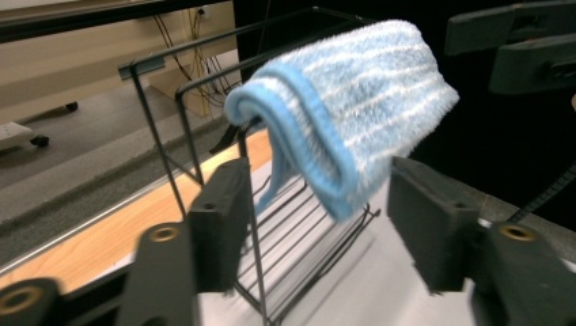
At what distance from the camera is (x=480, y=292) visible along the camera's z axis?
0.065m

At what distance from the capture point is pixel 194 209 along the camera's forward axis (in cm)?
6.9

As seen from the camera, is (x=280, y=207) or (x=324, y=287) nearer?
(x=324, y=287)

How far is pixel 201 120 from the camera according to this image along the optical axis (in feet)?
5.543

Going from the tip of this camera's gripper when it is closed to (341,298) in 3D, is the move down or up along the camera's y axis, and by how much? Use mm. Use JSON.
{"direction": "down", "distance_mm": 150}

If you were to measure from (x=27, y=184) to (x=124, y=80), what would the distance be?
60.7cm

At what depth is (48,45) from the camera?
40.98 inches

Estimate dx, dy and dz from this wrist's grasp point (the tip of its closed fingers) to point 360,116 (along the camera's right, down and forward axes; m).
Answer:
(0.022, -0.028, 0.016)

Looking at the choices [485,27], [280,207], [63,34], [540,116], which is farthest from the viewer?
[63,34]

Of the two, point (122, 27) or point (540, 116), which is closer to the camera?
point (540, 116)

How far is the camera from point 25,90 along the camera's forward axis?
1.050 metres

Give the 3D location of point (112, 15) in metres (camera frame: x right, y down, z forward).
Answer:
(-0.508, -0.425, 0.841)

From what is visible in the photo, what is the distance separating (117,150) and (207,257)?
1.611 meters

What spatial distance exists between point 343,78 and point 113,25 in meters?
1.359

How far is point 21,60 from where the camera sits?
100.5 cm

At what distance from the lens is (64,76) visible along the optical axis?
1120 millimetres

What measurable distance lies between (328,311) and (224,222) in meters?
0.309

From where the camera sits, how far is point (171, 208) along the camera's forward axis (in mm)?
455

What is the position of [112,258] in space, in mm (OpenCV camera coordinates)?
(-233, 126, 386)

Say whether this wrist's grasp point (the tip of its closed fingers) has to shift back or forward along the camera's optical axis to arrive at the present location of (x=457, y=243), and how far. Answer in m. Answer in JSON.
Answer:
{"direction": "back", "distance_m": 0.045}

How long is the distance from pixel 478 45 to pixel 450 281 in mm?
190

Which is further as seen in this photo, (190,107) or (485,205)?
(190,107)

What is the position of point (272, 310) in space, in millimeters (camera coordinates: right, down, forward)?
(-18, 165, 330)

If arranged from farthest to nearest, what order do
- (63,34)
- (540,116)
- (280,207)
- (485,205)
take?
(485,205)
(63,34)
(540,116)
(280,207)

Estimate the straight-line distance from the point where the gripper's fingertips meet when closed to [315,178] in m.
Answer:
0.011

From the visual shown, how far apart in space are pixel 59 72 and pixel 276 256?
1.205 m

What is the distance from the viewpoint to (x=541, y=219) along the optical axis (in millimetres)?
1119
